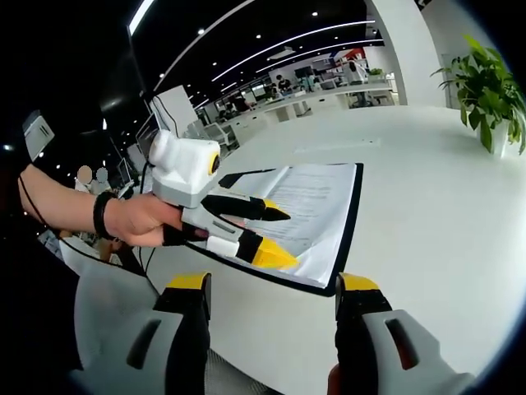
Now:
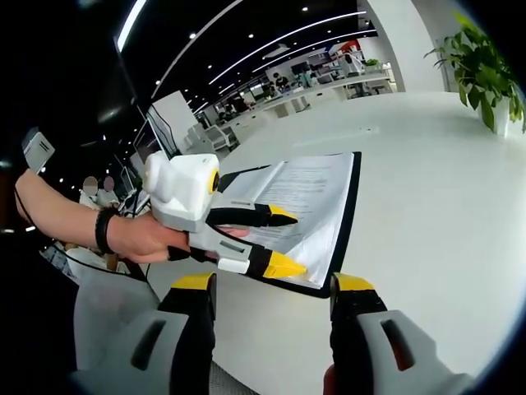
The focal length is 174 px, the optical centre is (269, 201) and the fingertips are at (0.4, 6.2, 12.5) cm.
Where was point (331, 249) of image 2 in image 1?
[335, 252]
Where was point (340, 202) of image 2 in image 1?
[343, 209]
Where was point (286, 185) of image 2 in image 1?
[291, 190]
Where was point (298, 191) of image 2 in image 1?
[303, 196]
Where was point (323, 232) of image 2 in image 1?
[327, 236]
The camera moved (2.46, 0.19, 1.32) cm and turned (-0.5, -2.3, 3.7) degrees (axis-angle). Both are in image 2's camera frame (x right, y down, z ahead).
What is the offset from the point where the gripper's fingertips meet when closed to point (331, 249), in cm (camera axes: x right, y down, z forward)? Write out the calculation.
Same point in image 1: (335, 252)
Lens distortion: too large to triangulate
Depth ~ 19.6 cm
Right of the camera ~ 7.5 cm
Down from the camera ~ 5.9 cm
Offset = (right, down, depth) - fingertips = (7.5, 5.9, 19.6) - (0.4, 6.2, 12.5) = (7.1, -0.3, 7.1) cm
If I closed now, would that point be between the fingertips? no
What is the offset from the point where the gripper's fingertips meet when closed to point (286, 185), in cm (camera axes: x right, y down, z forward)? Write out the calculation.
Same point in image 1: (291, 190)
Lens distortion: small
Corrected for the turn = (291, 190) rotated by (0.5, 2.3, -3.7) degrees = (297, 187)
Shift in x = 297 - 286 = 11 px
Pixels from centre = 297 - 269 = 28 px
Depth = (focal length * move right - pixels from centre * move ahead) / shift = (174 * 2.46 - 28 * 1.32) / 11 = (428.04 - 36.96) / 11 = 391.08 / 11 = 35.6 cm
Right of the camera = (x - centre x) * depth / focal length = (286 - 269) * 35.6 / 174 = 3.5 cm
Down from the camera = (y - centre y) * depth / focal length = (185 - 201) * 35.6 / 174 = -3.3 cm
Offset = (right, down, depth) - fingertips = (3.5, -3.3, 35.6) - (0.4, 6.2, 12.5) = (3.1, -9.5, 23.1) cm
If I closed now, would that point be between the fingertips? no
